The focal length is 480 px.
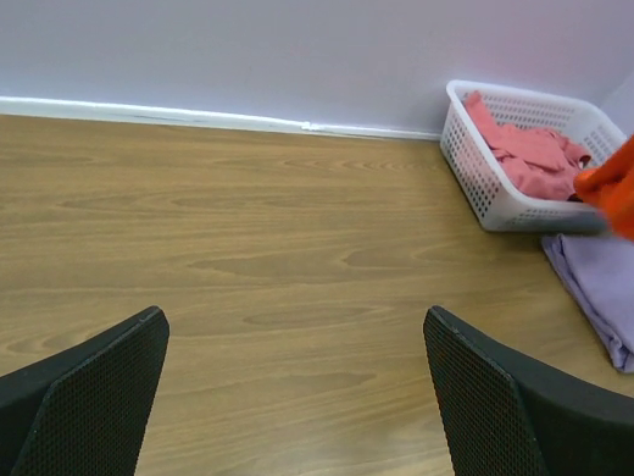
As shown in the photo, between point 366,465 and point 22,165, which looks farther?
point 22,165

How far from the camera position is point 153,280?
49.6 cm

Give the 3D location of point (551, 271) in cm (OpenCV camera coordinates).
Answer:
(34.9, 5.0, 70.7)

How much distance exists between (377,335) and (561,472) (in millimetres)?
481

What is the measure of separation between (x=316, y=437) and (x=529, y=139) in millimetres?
626

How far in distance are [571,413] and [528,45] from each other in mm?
816

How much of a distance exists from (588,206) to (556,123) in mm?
284

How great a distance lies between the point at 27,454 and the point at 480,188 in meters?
0.692

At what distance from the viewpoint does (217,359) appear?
46.4 cm

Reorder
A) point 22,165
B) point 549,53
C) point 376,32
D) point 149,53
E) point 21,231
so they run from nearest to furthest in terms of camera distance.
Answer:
1. point 21,231
2. point 22,165
3. point 149,53
4. point 376,32
5. point 549,53

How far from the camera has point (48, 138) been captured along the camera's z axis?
573 mm

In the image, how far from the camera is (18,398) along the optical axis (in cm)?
7.7

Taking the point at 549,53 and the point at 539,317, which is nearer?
the point at 539,317

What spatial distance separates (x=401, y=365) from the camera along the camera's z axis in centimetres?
52.5

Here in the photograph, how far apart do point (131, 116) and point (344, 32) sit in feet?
1.015

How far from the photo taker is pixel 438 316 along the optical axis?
0.446 ft

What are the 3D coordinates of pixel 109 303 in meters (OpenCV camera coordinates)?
(-0.205, 0.064, 0.465)

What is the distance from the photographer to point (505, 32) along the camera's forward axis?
2.377 feet

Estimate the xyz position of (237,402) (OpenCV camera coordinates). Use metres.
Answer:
(-0.075, 0.155, 0.443)

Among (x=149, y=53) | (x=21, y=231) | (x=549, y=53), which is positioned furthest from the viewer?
(x=549, y=53)

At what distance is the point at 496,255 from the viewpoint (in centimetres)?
69.2

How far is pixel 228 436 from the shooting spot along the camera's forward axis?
421 mm
